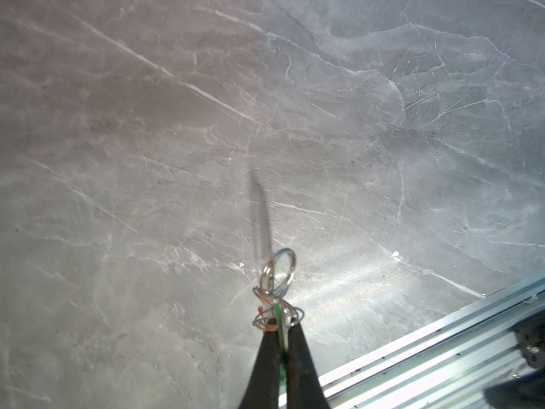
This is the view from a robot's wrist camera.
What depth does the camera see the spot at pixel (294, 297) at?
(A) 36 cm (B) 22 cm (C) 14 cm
A
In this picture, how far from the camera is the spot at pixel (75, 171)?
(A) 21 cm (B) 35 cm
B
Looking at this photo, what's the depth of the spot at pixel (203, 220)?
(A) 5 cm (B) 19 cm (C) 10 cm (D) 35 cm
D
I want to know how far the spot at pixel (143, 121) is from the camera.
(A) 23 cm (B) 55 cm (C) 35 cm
C
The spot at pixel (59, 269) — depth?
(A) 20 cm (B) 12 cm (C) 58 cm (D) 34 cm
D
